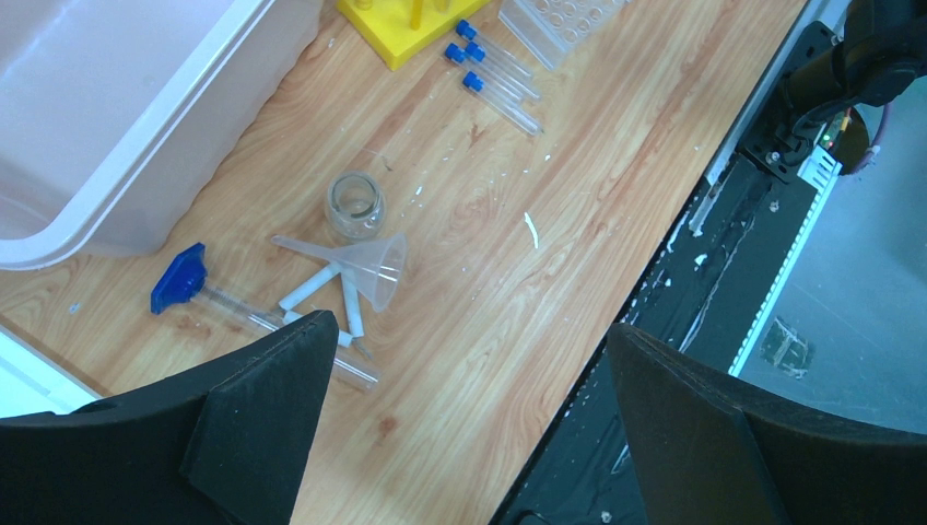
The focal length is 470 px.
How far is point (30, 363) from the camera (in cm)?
32.6
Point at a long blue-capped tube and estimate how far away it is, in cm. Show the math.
Location: (484, 90)
Edge pixels: (466, 76), (540, 130)
Size in the image = √((540 - 466)² + (130 - 76)²) = 92 px
True size ≈ 8.4 cm
Distance from the camera = focal length × true size / size in the image = 470 × 8.4 / 92 = 42.9 cm
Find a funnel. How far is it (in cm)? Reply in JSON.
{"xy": [372, 259], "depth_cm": 37.0}
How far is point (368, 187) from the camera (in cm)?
32.1
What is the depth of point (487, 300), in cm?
41.1
